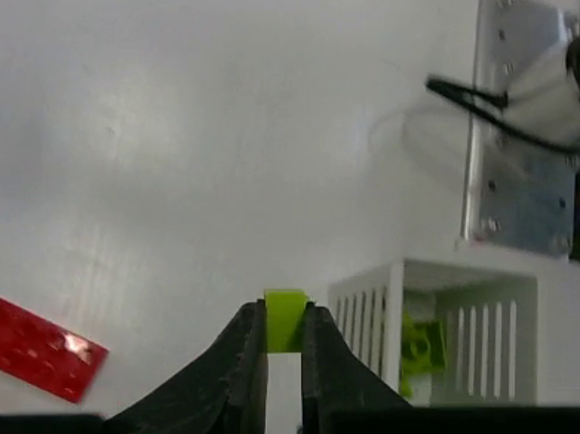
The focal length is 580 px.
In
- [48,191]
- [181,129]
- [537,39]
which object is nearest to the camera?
[48,191]

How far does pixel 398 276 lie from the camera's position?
26.5 cm

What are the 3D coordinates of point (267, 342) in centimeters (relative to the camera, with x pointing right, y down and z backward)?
(-0.5, 3.0, -13.6)

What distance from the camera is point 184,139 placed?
0.361 meters

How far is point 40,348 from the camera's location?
296mm

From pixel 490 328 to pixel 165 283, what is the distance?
0.186 meters

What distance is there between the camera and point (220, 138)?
0.367 meters

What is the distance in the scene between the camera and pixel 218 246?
351mm

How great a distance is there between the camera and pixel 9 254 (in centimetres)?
32.0

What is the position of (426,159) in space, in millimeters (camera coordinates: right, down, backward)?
(95, -40, -404)

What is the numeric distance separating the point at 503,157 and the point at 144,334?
270 mm

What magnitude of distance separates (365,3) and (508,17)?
4.61 inches

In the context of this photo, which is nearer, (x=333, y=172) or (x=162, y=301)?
(x=162, y=301)

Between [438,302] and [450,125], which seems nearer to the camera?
[438,302]

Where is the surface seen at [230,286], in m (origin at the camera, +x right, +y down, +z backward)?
(-0.035, 0.042, -0.348)

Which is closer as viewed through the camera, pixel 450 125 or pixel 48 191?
pixel 48 191

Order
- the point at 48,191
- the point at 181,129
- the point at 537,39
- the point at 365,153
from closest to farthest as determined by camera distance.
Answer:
the point at 48,191, the point at 181,129, the point at 365,153, the point at 537,39

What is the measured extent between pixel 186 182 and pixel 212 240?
39 mm

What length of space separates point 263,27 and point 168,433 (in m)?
0.356

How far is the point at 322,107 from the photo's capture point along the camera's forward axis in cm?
39.1

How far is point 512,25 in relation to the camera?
0.446 meters

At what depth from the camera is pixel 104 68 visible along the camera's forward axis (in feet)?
1.174

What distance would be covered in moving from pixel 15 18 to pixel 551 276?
385 millimetres
